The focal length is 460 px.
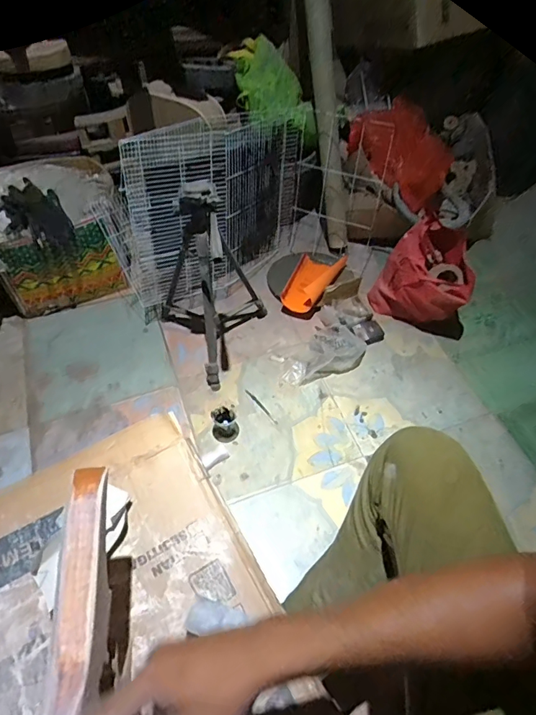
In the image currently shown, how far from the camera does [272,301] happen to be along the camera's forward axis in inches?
57.69

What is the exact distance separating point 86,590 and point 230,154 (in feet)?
3.537

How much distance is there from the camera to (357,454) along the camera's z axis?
3.896 ft

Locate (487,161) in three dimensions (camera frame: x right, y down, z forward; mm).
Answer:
(759, -675, 1581)

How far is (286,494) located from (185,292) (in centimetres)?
67.3

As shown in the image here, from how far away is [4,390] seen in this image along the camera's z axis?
1262 mm

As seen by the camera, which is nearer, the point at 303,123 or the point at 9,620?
the point at 9,620

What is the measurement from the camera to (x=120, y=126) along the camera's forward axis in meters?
1.379

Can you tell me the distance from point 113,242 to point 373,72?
1.127 metres

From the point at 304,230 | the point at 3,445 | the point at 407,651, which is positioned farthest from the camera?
the point at 304,230

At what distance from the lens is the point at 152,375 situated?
4.337 ft

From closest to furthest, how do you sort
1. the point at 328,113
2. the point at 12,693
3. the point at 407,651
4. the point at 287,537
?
1. the point at 407,651
2. the point at 12,693
3. the point at 287,537
4. the point at 328,113

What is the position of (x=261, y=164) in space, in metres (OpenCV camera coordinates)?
(-0.019, -0.561, 1.334)

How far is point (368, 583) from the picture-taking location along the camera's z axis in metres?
0.589

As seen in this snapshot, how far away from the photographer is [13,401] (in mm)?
1251

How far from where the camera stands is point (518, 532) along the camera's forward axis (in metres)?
1.061

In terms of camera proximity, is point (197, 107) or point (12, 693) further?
point (197, 107)

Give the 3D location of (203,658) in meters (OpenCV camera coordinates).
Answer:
(-0.050, 0.230, 0.351)

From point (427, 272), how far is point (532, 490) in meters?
0.629

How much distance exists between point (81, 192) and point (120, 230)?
0.149 m

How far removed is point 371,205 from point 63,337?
1.044 metres

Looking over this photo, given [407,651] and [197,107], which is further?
[197,107]

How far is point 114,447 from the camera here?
0.735 metres
